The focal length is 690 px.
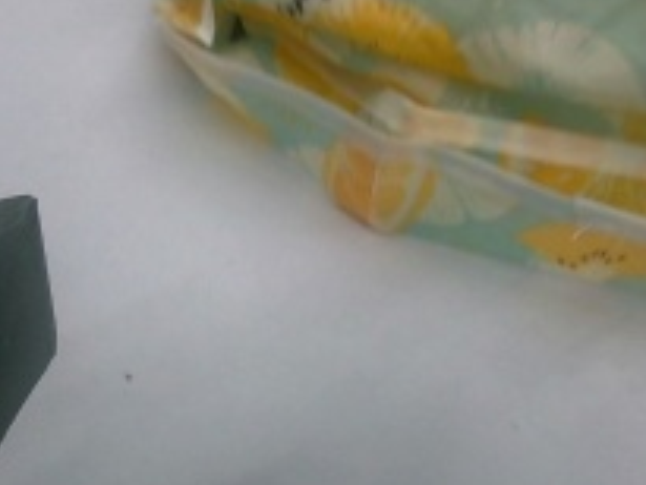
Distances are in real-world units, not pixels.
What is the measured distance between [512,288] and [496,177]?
0.028 meters

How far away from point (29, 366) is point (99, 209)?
0.082 m

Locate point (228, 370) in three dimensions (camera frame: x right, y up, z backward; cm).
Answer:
(-1.9, -2.6, -13.7)

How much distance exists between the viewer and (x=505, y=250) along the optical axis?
0.498 ft

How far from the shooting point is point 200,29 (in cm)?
19.5

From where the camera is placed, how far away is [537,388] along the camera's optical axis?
0.445ft

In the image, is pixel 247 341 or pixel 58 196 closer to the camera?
pixel 247 341

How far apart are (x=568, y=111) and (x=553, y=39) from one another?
0.64 inches

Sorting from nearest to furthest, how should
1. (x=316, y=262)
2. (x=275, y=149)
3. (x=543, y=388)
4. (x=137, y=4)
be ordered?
(x=543, y=388), (x=316, y=262), (x=275, y=149), (x=137, y=4)

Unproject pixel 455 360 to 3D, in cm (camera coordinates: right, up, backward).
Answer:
(2.7, -2.4, -14.0)

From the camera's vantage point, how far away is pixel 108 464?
124 millimetres

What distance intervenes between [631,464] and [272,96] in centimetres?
10.9

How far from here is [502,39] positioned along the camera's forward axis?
144mm

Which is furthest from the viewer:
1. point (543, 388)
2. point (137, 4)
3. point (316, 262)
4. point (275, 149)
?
point (137, 4)

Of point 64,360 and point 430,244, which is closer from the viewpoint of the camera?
point 64,360

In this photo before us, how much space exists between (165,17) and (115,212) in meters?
0.067

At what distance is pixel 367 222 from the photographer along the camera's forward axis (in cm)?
16.0

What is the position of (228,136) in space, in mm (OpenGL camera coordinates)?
(-25, 28, -183)

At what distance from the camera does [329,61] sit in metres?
0.176

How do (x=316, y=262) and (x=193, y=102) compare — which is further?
(x=193, y=102)

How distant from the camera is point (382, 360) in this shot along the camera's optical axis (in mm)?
139

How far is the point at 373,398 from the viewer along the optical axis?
13.4 centimetres
